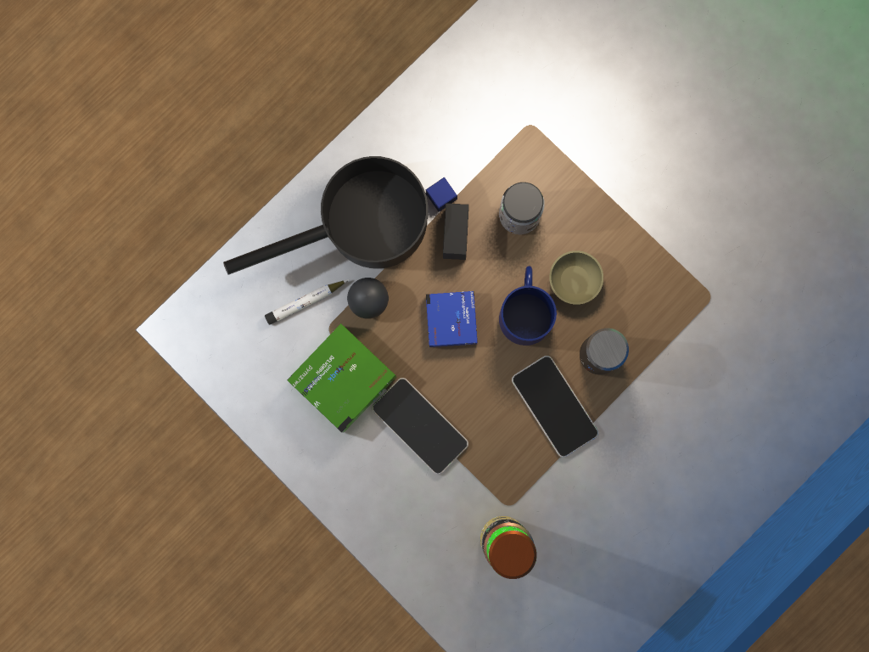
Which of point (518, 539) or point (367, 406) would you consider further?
point (367, 406)

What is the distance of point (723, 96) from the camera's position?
2.329 meters

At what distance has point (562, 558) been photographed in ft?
7.427

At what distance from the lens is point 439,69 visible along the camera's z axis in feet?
7.671

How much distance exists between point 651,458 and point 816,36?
0.753 meters

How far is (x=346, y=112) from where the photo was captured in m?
3.159

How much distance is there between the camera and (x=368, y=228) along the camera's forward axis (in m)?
2.309

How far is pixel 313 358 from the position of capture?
2.244m

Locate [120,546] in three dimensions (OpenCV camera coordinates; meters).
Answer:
(-0.688, 0.482, 3.077)

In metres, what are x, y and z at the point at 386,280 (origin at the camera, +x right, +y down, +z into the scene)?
(-0.079, -0.074, 2.305)

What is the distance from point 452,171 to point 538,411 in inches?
16.48

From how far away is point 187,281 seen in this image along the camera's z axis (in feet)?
7.580

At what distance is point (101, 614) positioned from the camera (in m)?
3.065

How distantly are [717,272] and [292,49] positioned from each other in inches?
50.71

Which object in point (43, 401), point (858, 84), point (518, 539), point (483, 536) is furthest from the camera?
point (43, 401)

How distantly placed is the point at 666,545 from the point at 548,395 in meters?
0.307

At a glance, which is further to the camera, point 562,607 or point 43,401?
point 43,401

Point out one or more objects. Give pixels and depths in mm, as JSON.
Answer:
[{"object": "block", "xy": [441, 193], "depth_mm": 2279}]
